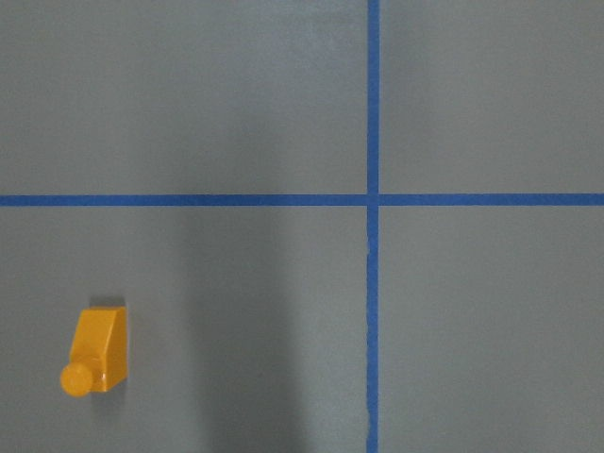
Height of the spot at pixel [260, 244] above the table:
0 mm.
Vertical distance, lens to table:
376 mm.
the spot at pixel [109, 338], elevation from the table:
29 mm.
